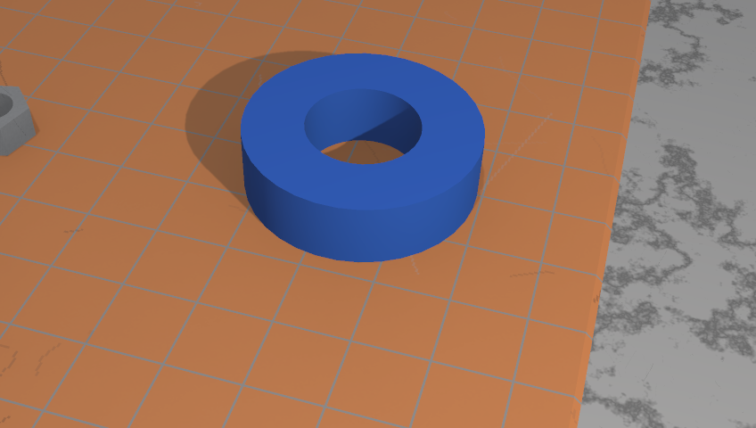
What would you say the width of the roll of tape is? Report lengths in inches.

2.5

